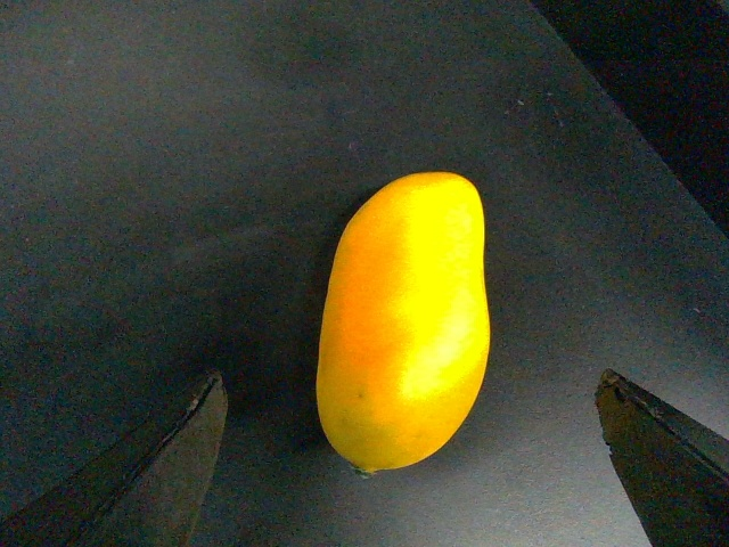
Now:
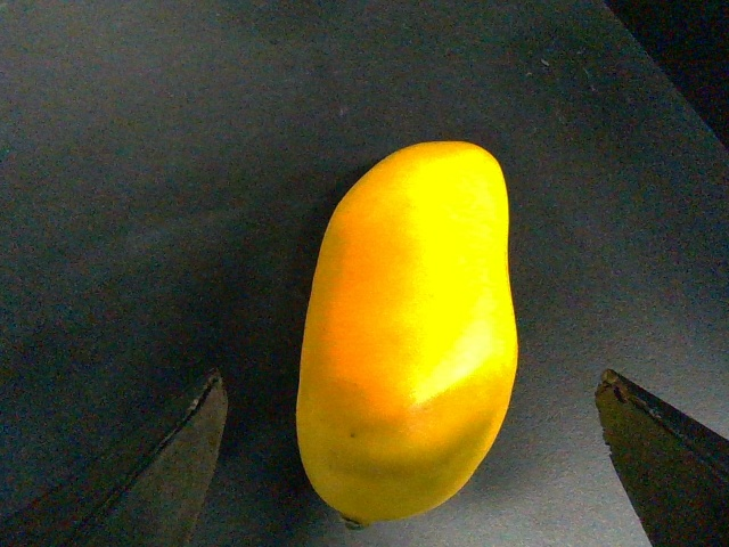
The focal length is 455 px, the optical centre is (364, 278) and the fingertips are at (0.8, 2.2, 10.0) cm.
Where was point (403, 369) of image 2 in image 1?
[399, 353]
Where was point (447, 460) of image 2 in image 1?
[434, 420]
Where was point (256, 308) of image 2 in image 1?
[282, 305]
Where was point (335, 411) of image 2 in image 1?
[346, 382]
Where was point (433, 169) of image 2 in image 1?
[422, 195]
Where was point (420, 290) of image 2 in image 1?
[412, 292]
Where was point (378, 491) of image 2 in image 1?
[380, 442]
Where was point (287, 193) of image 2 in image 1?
[306, 213]
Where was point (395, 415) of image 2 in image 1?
[393, 386]
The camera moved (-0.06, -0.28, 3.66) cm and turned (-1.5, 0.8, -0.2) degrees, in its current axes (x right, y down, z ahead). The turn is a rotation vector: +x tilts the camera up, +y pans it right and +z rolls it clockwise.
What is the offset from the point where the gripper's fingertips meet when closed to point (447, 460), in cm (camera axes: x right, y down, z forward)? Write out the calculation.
Same point in image 1: (434, 420)
Lens distortion: small
Corrected for the turn = (434, 420) rotated by (1.5, -0.8, 0.2) degrees = (427, 407)
Shift in y = 407 - 460 = -53 px
Pixels from centre = 407 - 278 = 129 px
Depth = (focal length × move down - pixels from centre × move ahead) / shift = (455 × (-0.28) - 129 × 3.66) / (-53) = (-127.4 - 472.14) / (-53) = -599.54 / (-53) = 11.3 cm
Right of the camera = (x - centre x) × depth / focal length = (447 - 364) × 11.3 / 455 = 2.1 cm
Down from the camera = (y - centre y) × depth / focal length = (460 - 278) × 11.3 / 455 = 4.5 cm
From the fingertips = (right, down, depth) - fingertips = (2.1, 4.5, 11.3) - (0.8, 2.2, 10.0) = (1.3, 2.3, 1.3) cm
Between the fingers? no
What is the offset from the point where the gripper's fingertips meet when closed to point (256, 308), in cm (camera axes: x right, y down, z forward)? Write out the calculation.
Same point in image 1: (282, 305)
Lens distortion: small
Corrected for the turn = (282, 305) rotated by (1.5, -0.8, 0.2) degrees = (275, 293)
Shift in x = 275 - 256 = 19 px
Pixels from centre = 275 - 364 = -89 px
Depth = (focal length × move right - pixels from centre × move ahead) / shift = (455 × (-0.06) - (-89) × 3.66) / 19 = (-27.3 - (-325.74)) / 19 = 298.44 / 19 = 15.7 cm
Right of the camera = (x - centre x) × depth / focal length = (256 - 364) × 15.7 / 455 = -3.7 cm
Down from the camera = (y - centre y) × depth / focal length = (308 - 278) × 15.7 / 455 = 1.0 cm
From the fingertips = (right, down, depth) - fingertips = (-3.7, 1.0, 15.7) - (0.8, 2.2, 10.0) = (-4.5, -1.2, 5.7) cm
Between the fingers? no
